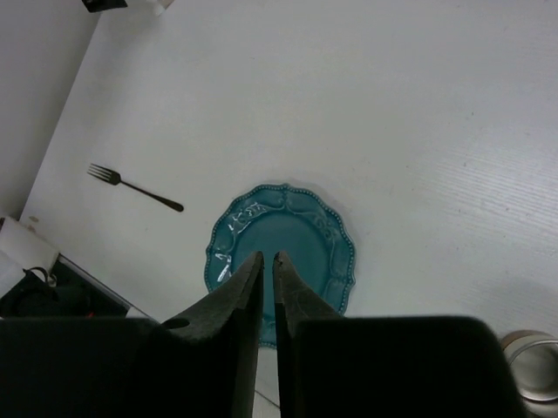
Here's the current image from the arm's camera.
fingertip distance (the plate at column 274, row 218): 30.1 centimeters
